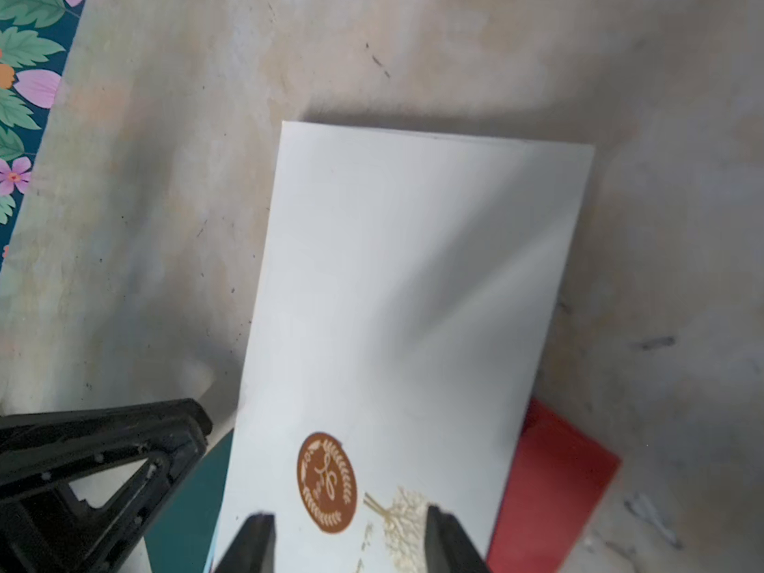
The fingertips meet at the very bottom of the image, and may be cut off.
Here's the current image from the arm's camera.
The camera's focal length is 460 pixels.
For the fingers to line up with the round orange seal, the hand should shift 0.3 centimetres left.
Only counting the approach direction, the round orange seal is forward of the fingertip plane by 4.5 centimetres.
